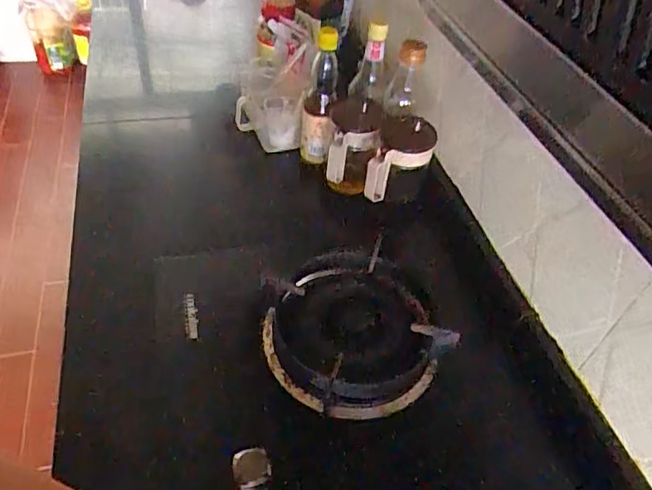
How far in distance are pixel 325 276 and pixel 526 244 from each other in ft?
0.891

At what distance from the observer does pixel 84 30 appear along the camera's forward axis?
2.555 m

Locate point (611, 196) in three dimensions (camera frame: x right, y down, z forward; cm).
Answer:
(48.4, -8.2, 89.5)

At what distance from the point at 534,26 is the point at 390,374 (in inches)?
20.27

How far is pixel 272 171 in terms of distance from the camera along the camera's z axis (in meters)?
1.011

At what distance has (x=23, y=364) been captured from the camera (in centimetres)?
171.0

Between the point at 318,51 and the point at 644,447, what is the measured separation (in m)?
0.688

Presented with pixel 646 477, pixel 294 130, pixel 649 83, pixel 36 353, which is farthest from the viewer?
pixel 36 353

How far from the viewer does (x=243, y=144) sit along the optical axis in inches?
42.47

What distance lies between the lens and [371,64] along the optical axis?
2.855 feet

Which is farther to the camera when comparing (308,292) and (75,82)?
(75,82)

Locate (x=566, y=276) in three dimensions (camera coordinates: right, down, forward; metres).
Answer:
(0.288, 0.037, 0.631)

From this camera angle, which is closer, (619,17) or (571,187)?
(571,187)

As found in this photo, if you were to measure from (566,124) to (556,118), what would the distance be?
0.025 m

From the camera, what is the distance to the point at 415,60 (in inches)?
31.76

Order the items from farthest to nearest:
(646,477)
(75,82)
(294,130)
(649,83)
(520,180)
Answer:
1. (75,82)
2. (294,130)
3. (649,83)
4. (520,180)
5. (646,477)

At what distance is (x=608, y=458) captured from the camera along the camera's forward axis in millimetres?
588

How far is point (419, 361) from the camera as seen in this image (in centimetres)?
63.5

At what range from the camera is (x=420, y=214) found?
35.20 inches

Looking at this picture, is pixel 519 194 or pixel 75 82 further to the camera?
pixel 75 82

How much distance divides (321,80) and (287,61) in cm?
18.7

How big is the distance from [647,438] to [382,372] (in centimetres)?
28.0

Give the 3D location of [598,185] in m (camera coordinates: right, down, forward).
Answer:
(0.457, -0.099, 0.886)
